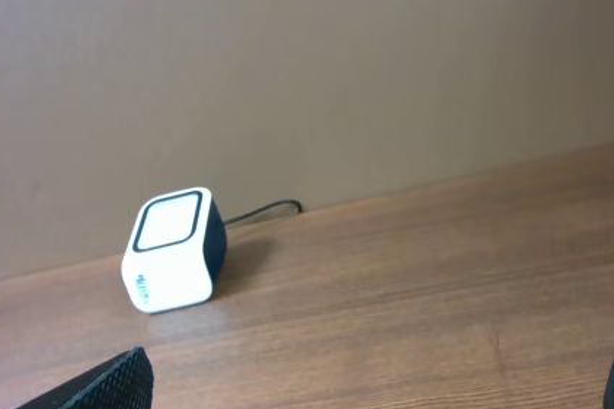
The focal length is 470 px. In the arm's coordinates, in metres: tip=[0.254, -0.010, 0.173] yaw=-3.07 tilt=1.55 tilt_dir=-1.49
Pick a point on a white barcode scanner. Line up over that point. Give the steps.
White barcode scanner: at (176, 246)
Where the gripper would land: below the picture
Gap right in the picture: about -0.244 m
Gap up in the picture: about 0.344 m
Picture right, in the arm's axes = (cos(yaw), sin(yaw)) = (cos(-3.07), sin(-3.07)) = (-0.997, -0.072)
Picture up, in the arm's axes = (-sin(yaw), cos(yaw)) = (0.072, -0.997)
Move = gap right * picture right + gap up * picture up = -0.244 * (-0.997, -0.072) + 0.344 * (0.072, -0.997) = (0.268, -0.325) m
Target = tip + move = (0.254, -0.010) + (0.268, -0.325) = (0.522, -0.335) m
Length of the move = sqrt(0.268^2 + (-0.325)^2) = 0.421 m
Lined up before the move (within 0.02 m)? 0.421 >= 0.02, so no
